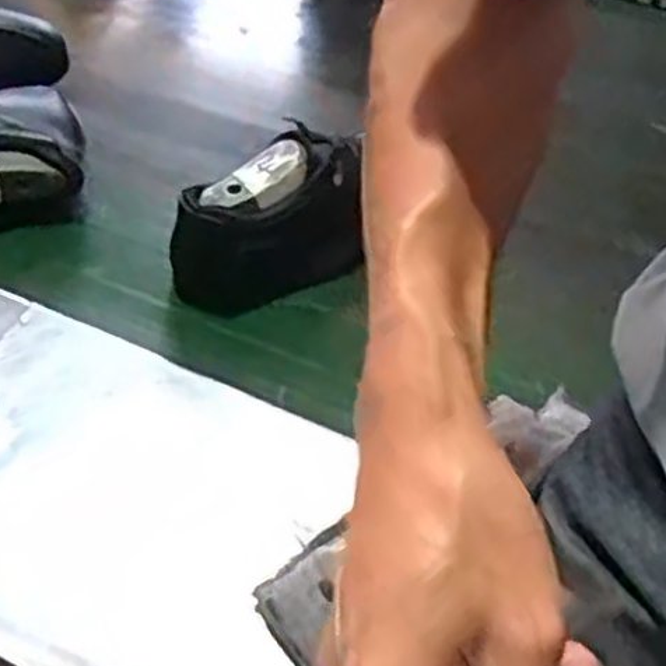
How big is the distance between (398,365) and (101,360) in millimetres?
382

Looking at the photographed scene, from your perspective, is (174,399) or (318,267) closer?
(174,399)

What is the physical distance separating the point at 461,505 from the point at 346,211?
496 mm

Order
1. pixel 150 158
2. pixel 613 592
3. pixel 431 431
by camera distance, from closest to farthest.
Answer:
pixel 431 431 → pixel 613 592 → pixel 150 158

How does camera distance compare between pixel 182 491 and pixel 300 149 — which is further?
pixel 300 149

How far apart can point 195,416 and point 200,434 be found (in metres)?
0.01

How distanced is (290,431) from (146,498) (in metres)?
0.10

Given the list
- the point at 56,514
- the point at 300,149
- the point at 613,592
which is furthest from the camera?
the point at 300,149

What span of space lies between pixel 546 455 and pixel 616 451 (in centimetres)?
15.7

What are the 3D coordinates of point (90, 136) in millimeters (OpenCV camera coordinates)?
(-222, -180, 849)

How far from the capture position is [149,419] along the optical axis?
0.65 metres

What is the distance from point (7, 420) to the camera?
0.63 m

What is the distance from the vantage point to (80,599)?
0.59 m

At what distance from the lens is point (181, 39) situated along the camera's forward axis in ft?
4.49

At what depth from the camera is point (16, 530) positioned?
1.948 ft

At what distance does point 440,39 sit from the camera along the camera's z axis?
0.39 meters

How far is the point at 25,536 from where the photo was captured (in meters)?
0.59

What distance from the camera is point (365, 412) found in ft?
1.14

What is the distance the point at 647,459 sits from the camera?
419 millimetres

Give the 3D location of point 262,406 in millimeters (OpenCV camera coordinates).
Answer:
(-49, 49, 665)

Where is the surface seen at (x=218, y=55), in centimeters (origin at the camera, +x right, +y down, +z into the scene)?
(-17.3, -42.2, 140.9)

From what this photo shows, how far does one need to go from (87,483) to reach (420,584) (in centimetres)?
37.0

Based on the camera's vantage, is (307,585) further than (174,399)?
No
